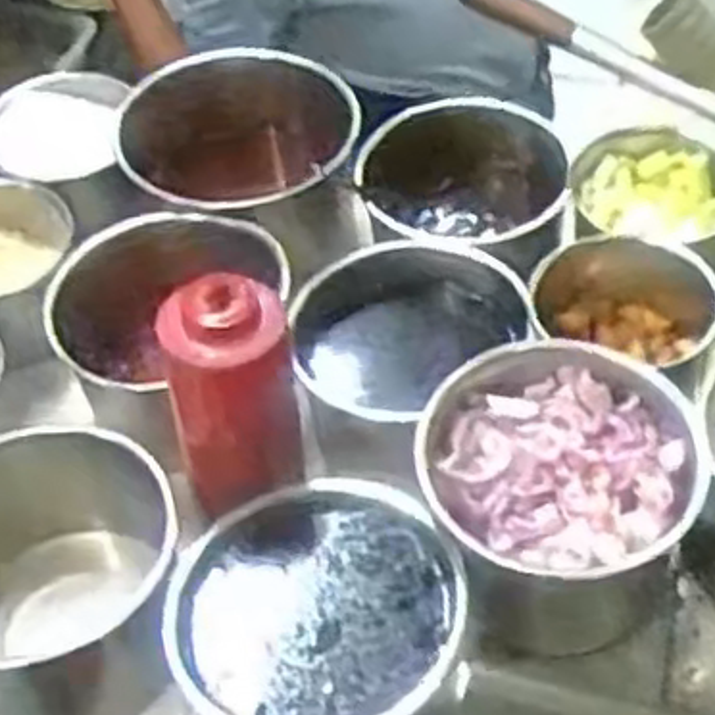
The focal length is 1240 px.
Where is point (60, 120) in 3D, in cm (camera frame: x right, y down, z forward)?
(-24.5, -19.7, 105.7)

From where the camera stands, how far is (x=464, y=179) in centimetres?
98.1

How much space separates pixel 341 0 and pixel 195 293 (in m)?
0.95

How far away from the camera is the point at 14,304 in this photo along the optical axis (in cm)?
89.6

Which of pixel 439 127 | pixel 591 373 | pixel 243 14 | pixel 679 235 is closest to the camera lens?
pixel 591 373

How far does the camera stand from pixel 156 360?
0.84 metres

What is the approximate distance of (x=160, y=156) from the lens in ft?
3.65

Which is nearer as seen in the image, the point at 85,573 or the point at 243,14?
the point at 85,573

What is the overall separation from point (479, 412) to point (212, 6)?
3.280ft

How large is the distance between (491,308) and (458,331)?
1.21 inches

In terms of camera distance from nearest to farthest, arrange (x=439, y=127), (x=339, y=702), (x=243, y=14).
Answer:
(x=339, y=702) → (x=439, y=127) → (x=243, y=14)

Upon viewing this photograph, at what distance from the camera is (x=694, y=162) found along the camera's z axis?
2.982 ft

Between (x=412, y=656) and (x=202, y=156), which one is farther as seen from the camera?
(x=202, y=156)

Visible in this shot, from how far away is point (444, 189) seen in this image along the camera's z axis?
982mm

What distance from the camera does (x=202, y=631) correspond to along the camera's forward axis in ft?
2.25

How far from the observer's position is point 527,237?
883 mm

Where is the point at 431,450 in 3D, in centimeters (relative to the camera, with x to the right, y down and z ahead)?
(4.3, 5.4, 71.3)

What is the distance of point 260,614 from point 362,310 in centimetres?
27.3

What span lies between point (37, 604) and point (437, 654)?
0.932ft

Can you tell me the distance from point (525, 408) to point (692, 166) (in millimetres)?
283

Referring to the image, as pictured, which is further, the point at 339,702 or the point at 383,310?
the point at 383,310

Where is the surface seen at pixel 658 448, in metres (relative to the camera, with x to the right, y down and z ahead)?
(0.174, 0.053, 0.705)

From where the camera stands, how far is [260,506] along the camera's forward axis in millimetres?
714
